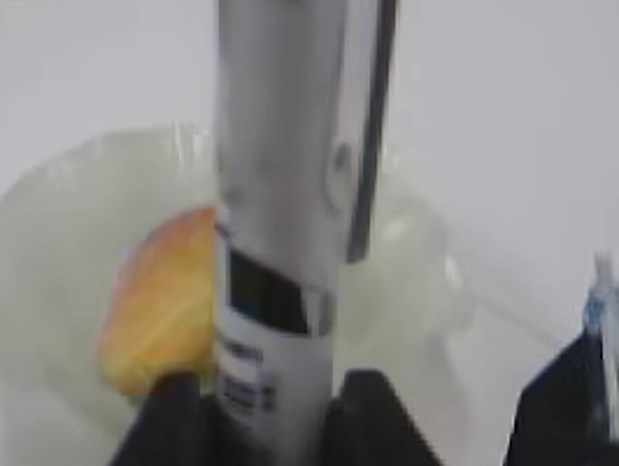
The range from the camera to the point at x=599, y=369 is 39 cm.
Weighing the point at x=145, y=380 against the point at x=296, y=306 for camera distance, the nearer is the point at x=296, y=306.
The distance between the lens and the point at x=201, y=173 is 59 cm.
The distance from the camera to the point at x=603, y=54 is 83 cm.
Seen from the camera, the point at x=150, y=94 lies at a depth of 73 cm.
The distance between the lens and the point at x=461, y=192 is 67 cm.
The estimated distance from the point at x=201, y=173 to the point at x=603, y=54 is 37 cm.
